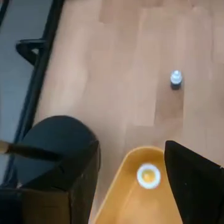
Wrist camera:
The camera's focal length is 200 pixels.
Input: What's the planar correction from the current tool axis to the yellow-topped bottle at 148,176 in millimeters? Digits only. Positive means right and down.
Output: +27, +89
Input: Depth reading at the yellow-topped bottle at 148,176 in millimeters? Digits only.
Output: 229
